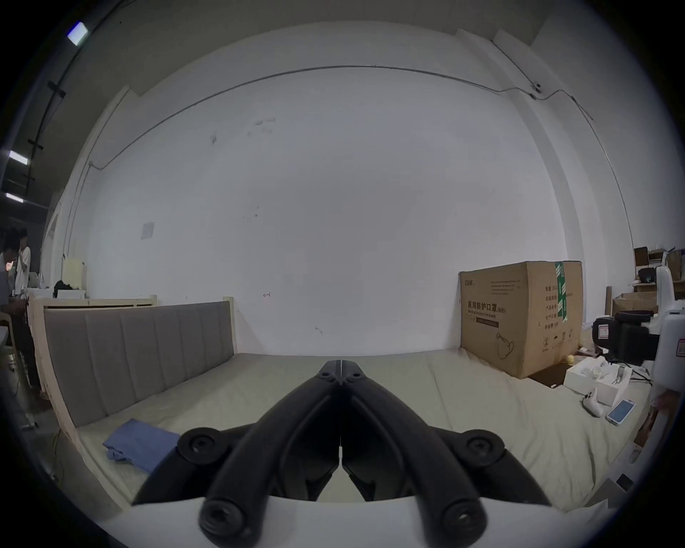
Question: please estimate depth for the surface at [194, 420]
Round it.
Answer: About 0.4 m

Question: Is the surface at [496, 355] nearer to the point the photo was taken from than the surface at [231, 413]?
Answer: Nope

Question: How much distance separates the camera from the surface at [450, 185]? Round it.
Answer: About 1.2 m

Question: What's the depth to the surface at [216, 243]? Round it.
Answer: About 1.3 m

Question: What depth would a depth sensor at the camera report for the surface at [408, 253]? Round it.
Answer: About 1.2 m

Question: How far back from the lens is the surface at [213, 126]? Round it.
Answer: About 1.4 m

